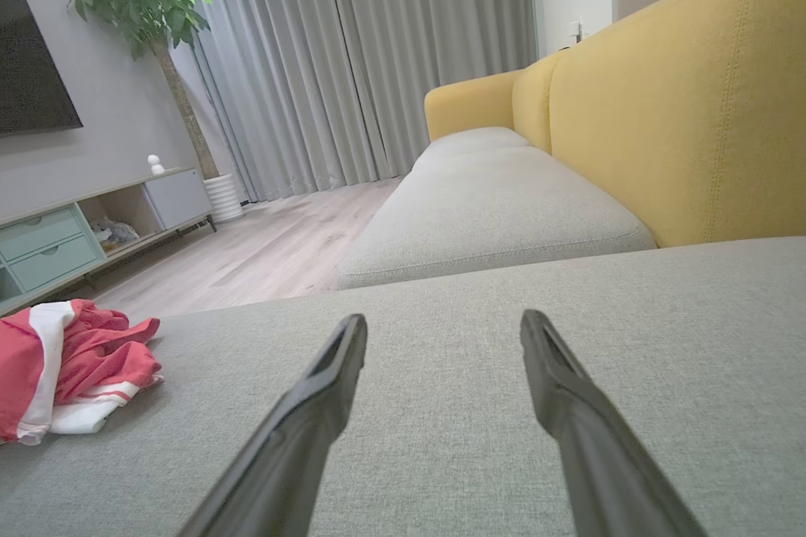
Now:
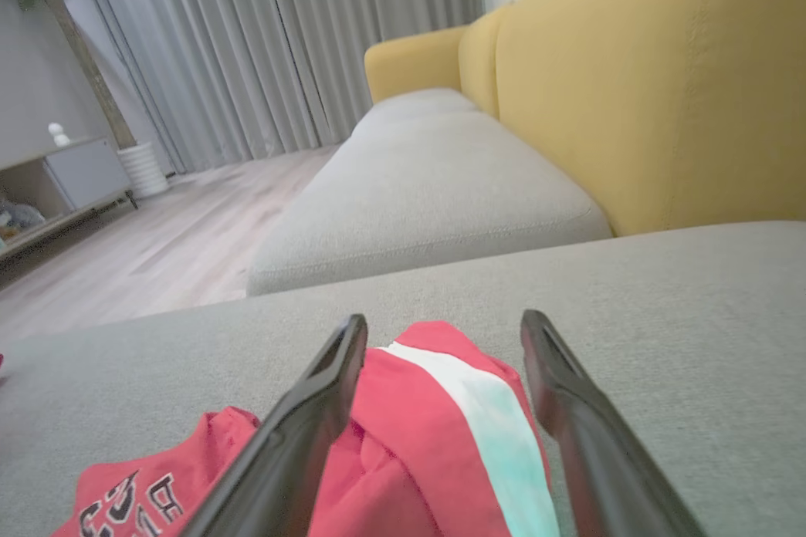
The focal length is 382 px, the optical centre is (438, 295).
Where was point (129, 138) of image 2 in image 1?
[213, 169]
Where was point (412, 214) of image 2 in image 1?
[476, 229]
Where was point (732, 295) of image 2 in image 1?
[755, 284]
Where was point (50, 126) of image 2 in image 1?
[149, 157]
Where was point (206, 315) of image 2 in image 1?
[318, 296]
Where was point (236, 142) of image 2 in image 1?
[304, 175]
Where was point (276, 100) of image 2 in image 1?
[341, 138]
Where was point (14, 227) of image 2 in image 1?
[113, 242]
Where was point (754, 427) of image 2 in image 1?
[761, 363]
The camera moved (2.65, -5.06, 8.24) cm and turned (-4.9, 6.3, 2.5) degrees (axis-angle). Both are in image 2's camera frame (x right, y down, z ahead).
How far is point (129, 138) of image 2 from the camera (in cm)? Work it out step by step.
In image 1: (213, 169)
Lens distortion: too large to triangulate
Estimated depth ≈ 275.3 cm
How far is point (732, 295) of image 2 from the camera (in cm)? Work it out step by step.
In image 1: (755, 284)
Lens distortion: small
Without the rotation = (755, 284) rotated by (4.9, -6.3, -2.5) degrees = (690, 241)
Parallax in y = 241 - 295 = -54 px
Pixels from centre = 241 - 295 = -54 px
Depth = (focal length · move down - pixels from centre · move ahead) / parallax = (382 · (-5.06) - (-54) · 8.24) / (-54) = (-1932.92 - (-444.96)) / (-54) = -1487.96 / (-54) = 27.6 cm
